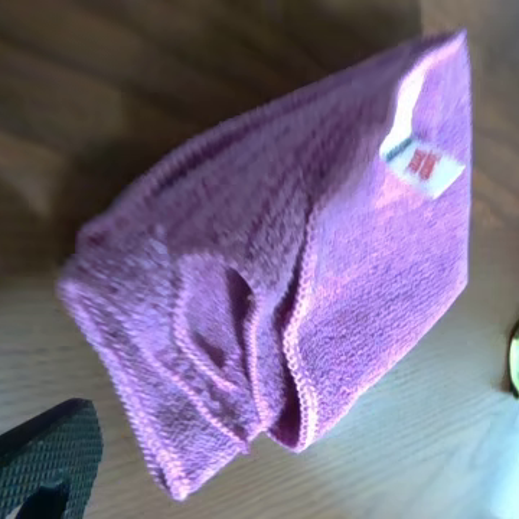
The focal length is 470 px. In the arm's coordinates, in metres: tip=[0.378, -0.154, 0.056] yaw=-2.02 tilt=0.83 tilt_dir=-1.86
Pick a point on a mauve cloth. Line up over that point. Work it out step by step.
Mauve cloth: at (265, 271)
Spot straight below the gripper: (188, 352)
Gap right in the image ≈ 0.006 m
Gap up in the image ≈ 0.026 m
Image right, in the arm's axes = (cos(yaw), sin(yaw)) = (cos(-2.02), sin(-2.02)) = (-0.434, -0.901)
Image up, in the arm's axes = (-sin(yaw), cos(yaw)) = (0.901, -0.434)
Move = gap right × image right + gap up × image up = 0.006 × (-0.434, -0.901) + 0.026 × (0.901, -0.434) = (0.021, -0.017) m
Goal = tip + move = (0.378, -0.154) + (0.021, -0.017) = (0.399, -0.171) m
Distance to move = √(0.021² + (-0.017)²) = 0.027 m
Lined up already (within 0.02 m)? 0.027 ≥ 0.02, so no
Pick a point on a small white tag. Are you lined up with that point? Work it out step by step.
Small white tag: at (426, 167)
Spot straight below the gripper: (188, 352)
Gap right in the image ≈ 0.070 m
Gap up in the image ≈ 0.043 m
Image right, in the arm's axes = (cos(yaw), sin(yaw)) = (cos(-2.02), sin(-2.02)) = (-0.434, -0.901)
Image up, in the arm's axes = (-sin(yaw), cos(yaw)) = (0.901, -0.434)
Move = gap right × image right + gap up × image up = 0.070 × (-0.434, -0.901) + 0.043 × (0.901, -0.434) = (0.008, -0.082) m
Goal = tip + move = (0.378, -0.154) + (0.008, -0.082) = (0.386, -0.236) m
Distance to move = √(0.008² + (-0.082)²) = 0.082 m
Lined up (within 0.02 m)? 0.082 ≥ 0.02, so no
